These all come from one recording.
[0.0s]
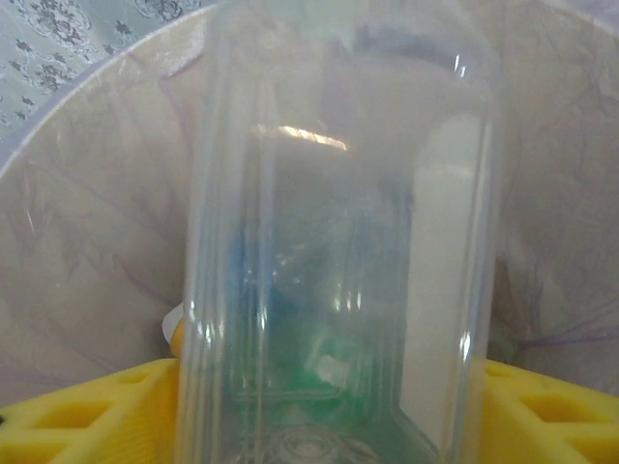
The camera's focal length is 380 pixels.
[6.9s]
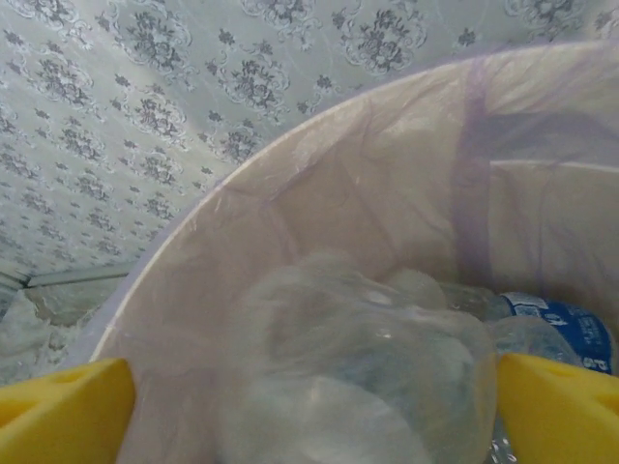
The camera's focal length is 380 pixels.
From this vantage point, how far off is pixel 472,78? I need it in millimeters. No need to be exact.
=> Maybe 142mm.
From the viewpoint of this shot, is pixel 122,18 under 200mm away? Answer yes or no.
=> no
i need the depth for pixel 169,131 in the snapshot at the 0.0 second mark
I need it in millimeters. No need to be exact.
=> Depth: 218mm.
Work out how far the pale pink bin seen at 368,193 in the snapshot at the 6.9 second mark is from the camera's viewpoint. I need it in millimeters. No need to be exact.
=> 190mm from the camera.
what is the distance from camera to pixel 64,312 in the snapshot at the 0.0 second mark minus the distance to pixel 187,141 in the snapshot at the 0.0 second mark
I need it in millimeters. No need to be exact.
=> Something like -52mm.
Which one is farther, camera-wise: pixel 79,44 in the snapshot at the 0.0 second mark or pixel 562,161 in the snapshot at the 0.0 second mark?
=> Pixel 79,44 in the snapshot at the 0.0 second mark sits farther back.
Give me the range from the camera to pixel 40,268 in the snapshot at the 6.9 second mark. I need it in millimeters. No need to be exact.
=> 740mm.
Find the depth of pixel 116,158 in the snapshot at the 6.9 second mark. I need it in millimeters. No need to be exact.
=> Somewhere near 437mm.
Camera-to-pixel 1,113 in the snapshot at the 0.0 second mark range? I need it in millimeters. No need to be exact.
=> I'd say 476mm.
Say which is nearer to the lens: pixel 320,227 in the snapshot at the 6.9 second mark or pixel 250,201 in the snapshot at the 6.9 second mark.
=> That's pixel 250,201 in the snapshot at the 6.9 second mark.
